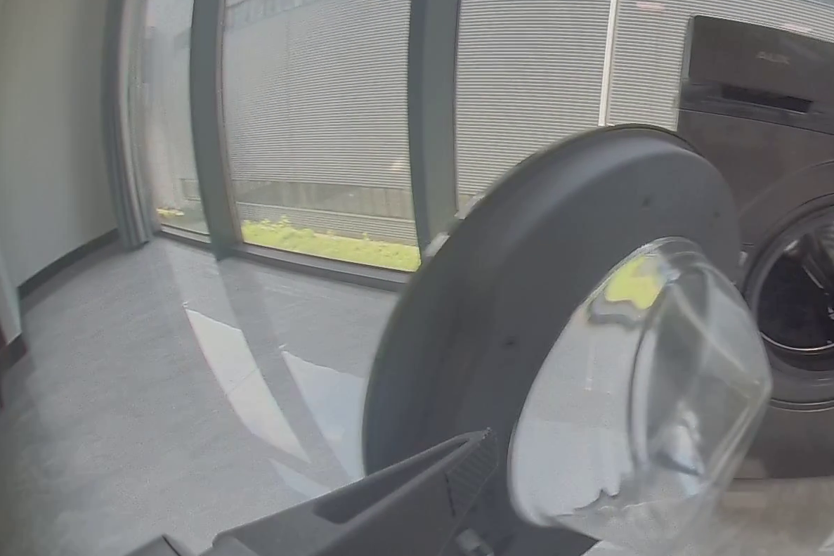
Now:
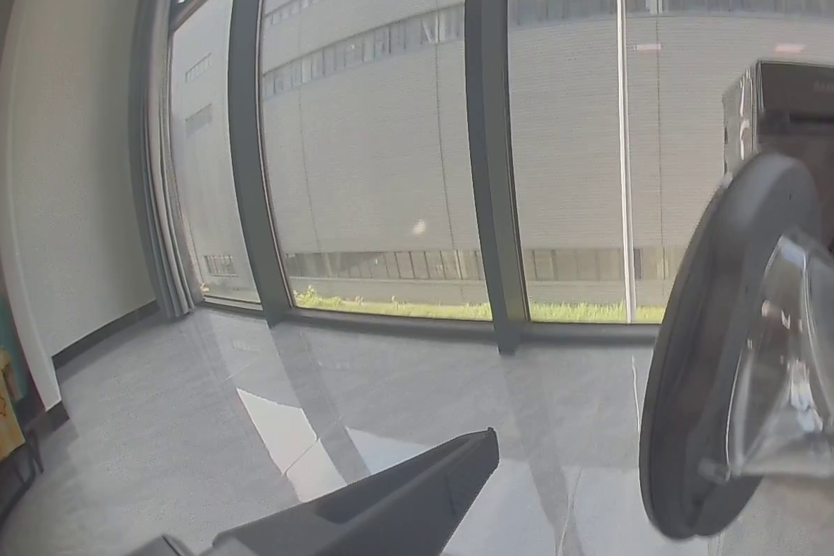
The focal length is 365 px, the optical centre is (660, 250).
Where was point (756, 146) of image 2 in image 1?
[676, 120]
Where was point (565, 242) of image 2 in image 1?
hidden
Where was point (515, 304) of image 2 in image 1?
hidden
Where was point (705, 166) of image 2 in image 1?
hidden
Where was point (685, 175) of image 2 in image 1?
hidden
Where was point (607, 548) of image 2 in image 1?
hidden
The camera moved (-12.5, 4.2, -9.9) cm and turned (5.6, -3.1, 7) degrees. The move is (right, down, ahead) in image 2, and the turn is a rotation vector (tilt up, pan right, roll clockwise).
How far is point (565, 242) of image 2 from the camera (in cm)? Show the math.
In image 1: hidden, so can't triangulate
Depth by eye ≈ 129.2 cm
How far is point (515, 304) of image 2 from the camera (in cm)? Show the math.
In image 1: hidden, so can't triangulate
Depth by eye ≈ 127.2 cm
